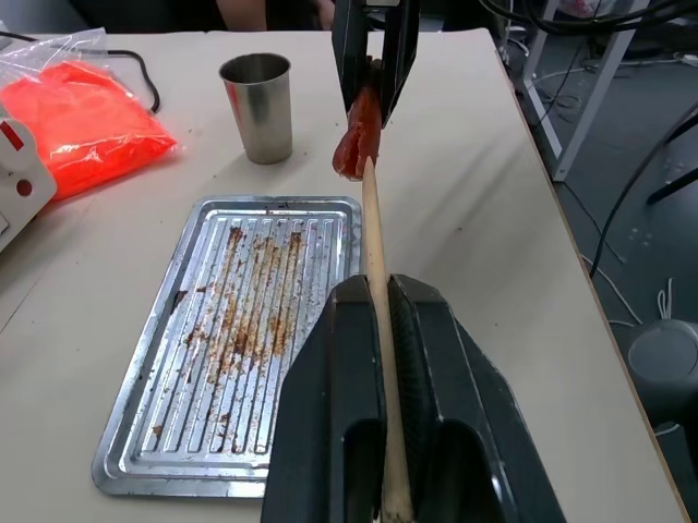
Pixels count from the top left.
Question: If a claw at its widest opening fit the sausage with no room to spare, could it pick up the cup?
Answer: No

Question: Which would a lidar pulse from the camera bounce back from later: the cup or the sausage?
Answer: The cup

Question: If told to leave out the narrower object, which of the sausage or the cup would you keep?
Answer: The cup

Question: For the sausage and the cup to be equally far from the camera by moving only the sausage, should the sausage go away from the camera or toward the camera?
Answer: Away from the camera

